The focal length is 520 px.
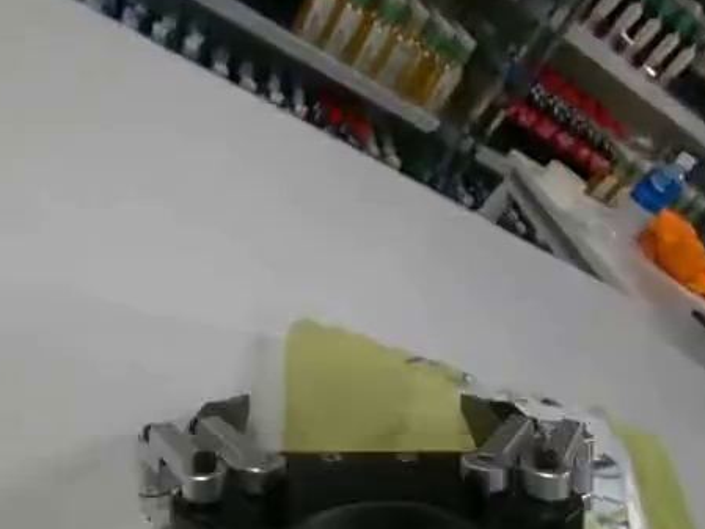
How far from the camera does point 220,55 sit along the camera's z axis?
50.73 inches

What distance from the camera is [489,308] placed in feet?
1.593

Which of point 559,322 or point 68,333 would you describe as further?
point 559,322

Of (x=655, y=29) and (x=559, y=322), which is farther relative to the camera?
(x=655, y=29)

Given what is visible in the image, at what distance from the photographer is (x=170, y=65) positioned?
496mm

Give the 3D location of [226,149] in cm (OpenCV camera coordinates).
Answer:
(-10.6, -9.6, 43.1)

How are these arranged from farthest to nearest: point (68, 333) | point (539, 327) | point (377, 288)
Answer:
point (539, 327)
point (377, 288)
point (68, 333)

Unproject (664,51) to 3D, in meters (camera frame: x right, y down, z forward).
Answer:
(0.817, -0.559, 1.405)

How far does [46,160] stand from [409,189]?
1.298 ft

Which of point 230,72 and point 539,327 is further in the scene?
point 230,72

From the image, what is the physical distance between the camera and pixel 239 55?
4.494 ft

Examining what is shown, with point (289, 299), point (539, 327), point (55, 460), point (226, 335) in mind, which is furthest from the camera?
point (539, 327)

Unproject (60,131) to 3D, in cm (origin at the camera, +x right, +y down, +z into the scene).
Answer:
(-18.7, -8.5, 32.3)

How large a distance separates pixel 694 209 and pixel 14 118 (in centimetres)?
191.1

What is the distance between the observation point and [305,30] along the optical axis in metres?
1.202

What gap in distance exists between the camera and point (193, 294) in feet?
0.919

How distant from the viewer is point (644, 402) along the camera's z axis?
52.3 cm

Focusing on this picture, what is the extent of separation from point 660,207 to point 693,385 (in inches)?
17.88

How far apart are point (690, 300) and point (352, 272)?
983 mm

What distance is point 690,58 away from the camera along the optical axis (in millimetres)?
1430

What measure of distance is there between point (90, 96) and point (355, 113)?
1.118 meters

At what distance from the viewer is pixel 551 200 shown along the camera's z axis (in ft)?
3.587

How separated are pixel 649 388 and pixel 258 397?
19.07 inches
